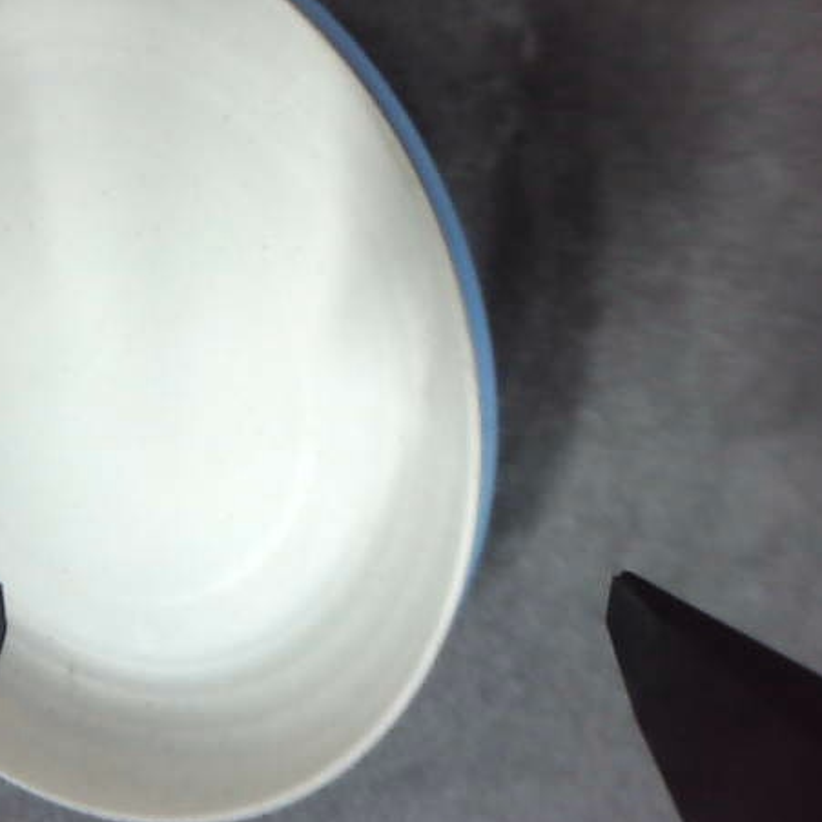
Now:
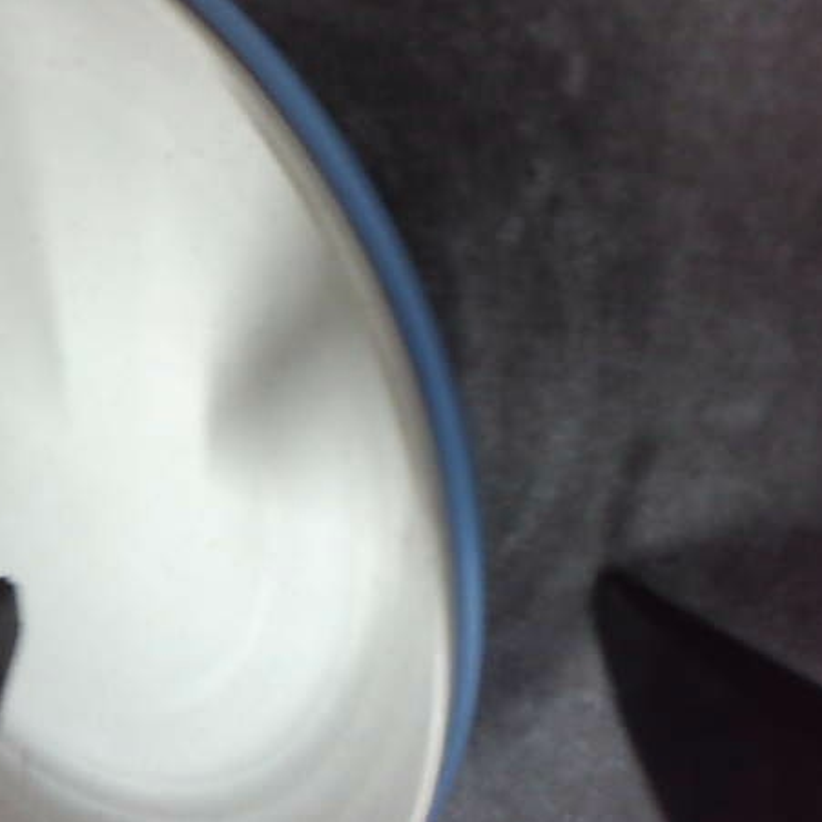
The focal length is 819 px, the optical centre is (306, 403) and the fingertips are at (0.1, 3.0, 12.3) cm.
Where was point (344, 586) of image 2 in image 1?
[371, 448]
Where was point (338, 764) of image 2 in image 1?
[371, 600]
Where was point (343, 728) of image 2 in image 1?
[375, 566]
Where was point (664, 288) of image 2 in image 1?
[600, 191]
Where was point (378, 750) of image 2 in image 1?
[407, 574]
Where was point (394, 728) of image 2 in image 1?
[422, 553]
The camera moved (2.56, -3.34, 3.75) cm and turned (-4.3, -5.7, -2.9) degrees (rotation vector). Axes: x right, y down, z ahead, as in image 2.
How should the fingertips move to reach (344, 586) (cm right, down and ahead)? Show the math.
Match in image 1: (371, 448)
Lens distortion: small
With the camera's turn undone = (371, 448) rotated by (4.3, 5.7, 2.9) degrees = (453, 392)
Disparity in y = 392 - 586 = -194 px
Pixels from centre = 392 - 403 = -11 px
Depth = (focal length * move down - pixels from centre * move ahead) / disparity = (819 * (-3.34) - (-11) * 3.75) / (-194) = (-2735.46 - (-41.25)) / (-194) = -2694.21 / (-194) = 13.9 cm
Right of the camera = (x - centre x) * depth / focal length = (344 - 306) * 13.9 / 819 = 0.6 cm
Down from the camera = (y - centre y) * depth / focal length = (586 - 403) * 13.9 / 819 = 3.1 cm
Offset = (right, down, depth) - fingertips = (0.6, 3.1, 13.9) - (0.1, 3.0, 12.3) = (0.5, 0.1, 1.6) cm
Is that point where the fingertips would close? maybe
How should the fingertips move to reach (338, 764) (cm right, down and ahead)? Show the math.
Match in image 1: (371, 600)
Lens distortion: small
With the camera's turn undone = (371, 600) rotated by (4.3, 5.7, 2.9) degrees = (444, 543)
Disparity in y = 543 - 764 = -221 px
Pixels from centre = 543 - 403 = 140 px
Depth = (focal length * move down - pixels from centre * move ahead) / disparity = (819 * (-3.34) - 140 * 3.75) / (-221) = (-2735.46 - 525) / (-221) = -3260.46 / (-221) = 14.8 cm
Right of the camera = (x - centre x) * depth / focal length = (338 - 306) * 14.8 / 819 = 0.6 cm
Down from the camera = (y - centre y) * depth / focal length = (764 - 403) * 14.8 / 819 = 6.5 cm
Offset = (right, down, depth) - fingertips = (0.6, 6.5, 14.8) - (0.1, 3.0, 12.3) = (0.5, 3.5, 2.5) cm
Is that point where the fingertips would close? no
